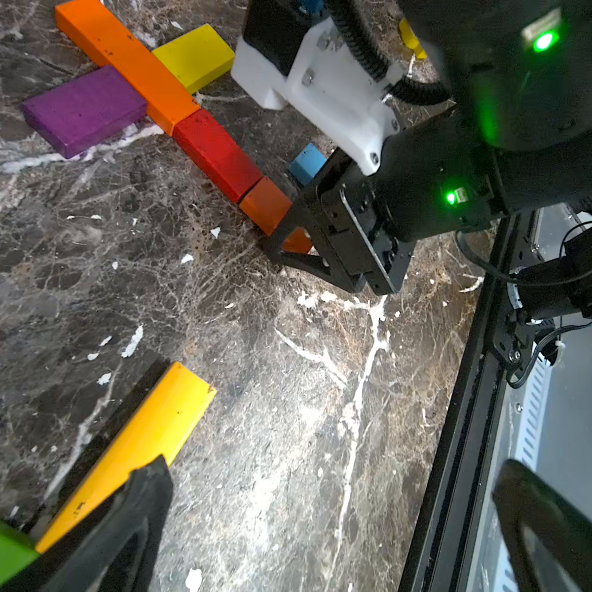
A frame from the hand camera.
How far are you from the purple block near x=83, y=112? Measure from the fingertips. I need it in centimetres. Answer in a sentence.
From the end effector fingertips to the purple block near x=83, y=112 it is 22.8 centimetres.
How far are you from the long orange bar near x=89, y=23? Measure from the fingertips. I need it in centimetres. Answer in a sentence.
From the end effector fingertips to the long orange bar near x=89, y=23 it is 28.1 centimetres.
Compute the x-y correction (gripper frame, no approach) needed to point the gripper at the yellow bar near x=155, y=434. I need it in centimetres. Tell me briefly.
It's 8.9 centimetres to the left and 5.5 centimetres down.
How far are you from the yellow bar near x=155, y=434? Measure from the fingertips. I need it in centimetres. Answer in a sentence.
From the end effector fingertips to the yellow bar near x=155, y=434 it is 12.1 centimetres.
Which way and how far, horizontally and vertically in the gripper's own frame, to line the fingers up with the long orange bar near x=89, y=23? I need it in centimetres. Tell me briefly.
You'd move 15.0 centimetres to the left and 13.3 centimetres up.
